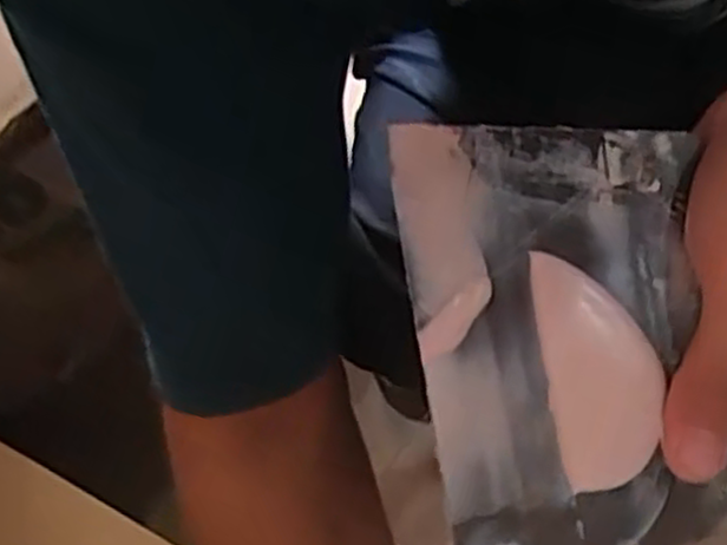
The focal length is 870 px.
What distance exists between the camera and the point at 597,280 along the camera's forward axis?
9.91 inches

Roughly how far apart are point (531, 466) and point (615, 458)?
0.025 m

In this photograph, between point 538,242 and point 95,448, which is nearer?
point 538,242

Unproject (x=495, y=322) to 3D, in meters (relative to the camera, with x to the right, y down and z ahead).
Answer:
(0.039, 0.015, 0.251)

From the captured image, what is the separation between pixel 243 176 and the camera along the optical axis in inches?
12.71

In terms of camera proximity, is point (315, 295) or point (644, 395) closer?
point (644, 395)

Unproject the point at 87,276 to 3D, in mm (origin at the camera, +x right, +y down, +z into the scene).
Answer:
(-210, 7, 773)

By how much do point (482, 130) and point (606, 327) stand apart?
0.069 meters

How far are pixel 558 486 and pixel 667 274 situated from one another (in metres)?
0.072

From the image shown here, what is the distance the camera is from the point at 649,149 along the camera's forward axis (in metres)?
0.259

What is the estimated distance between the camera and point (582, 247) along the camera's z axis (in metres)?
0.254

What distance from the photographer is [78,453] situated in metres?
0.741

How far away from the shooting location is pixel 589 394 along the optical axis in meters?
0.246

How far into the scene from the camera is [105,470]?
76.8 centimetres

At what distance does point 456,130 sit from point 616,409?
0.312 ft

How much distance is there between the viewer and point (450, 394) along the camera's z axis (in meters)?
0.248

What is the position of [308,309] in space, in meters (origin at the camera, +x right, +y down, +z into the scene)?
(-0.019, 0.015, 0.354)

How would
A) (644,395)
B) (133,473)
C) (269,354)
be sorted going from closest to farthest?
(644,395), (269,354), (133,473)

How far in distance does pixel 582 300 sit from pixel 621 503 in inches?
2.39

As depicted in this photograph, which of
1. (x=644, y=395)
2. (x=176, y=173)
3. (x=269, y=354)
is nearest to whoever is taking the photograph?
(x=644, y=395)

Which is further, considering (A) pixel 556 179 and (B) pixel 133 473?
(B) pixel 133 473

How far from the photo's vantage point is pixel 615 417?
24.3 centimetres

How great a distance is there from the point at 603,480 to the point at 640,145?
0.336 ft
